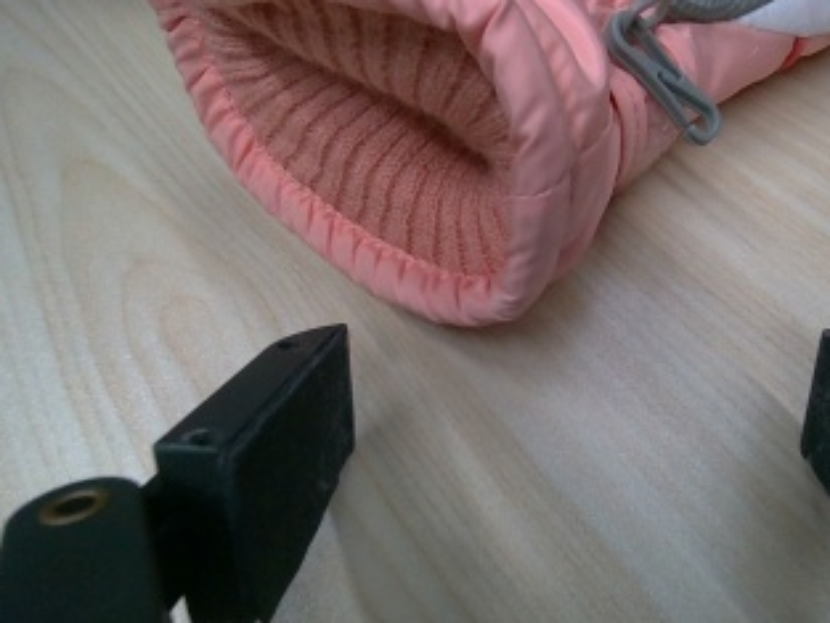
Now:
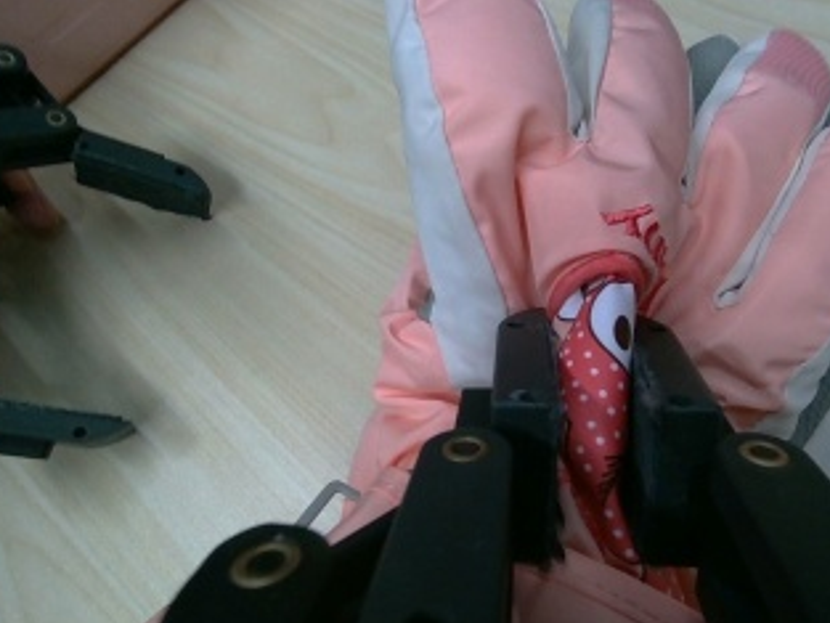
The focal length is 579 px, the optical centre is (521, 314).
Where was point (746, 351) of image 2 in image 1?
out of view
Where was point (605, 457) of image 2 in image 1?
out of view
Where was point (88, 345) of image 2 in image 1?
out of view
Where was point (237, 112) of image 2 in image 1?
out of view
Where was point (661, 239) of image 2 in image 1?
out of view
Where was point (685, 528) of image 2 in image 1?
out of view
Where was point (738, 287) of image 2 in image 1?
out of view
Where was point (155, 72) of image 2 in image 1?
out of view
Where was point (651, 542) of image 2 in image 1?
out of view
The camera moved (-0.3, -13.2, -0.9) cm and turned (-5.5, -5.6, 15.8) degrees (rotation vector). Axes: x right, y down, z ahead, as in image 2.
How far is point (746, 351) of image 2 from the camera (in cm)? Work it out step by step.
Match in image 1: out of view, so can't triangulate
Estimated depth ~ 9.7 cm
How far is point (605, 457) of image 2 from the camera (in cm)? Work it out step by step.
Match in image 1: out of view, so can't triangulate
Estimated depth ~ 8.3 cm
